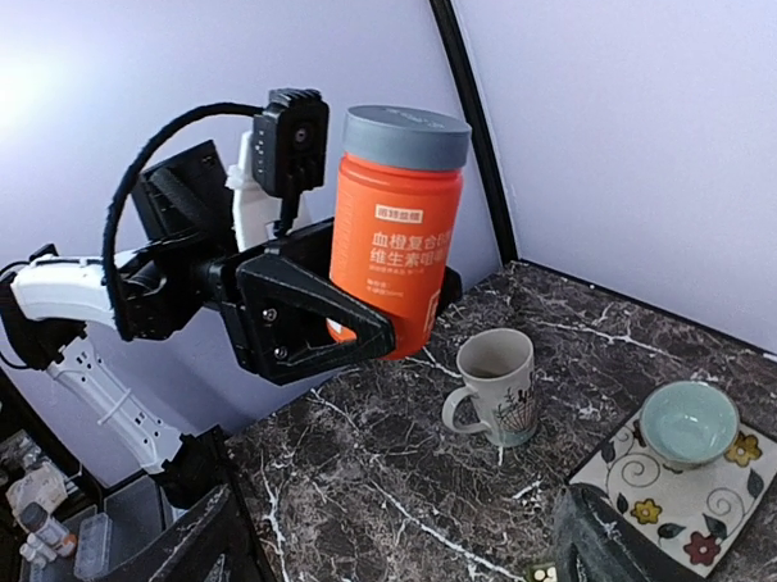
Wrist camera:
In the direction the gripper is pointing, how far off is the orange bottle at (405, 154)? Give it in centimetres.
10.2 cm
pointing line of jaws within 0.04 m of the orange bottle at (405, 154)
No
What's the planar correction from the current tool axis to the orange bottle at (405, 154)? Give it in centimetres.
0.2 cm to the right / 6.4 cm up
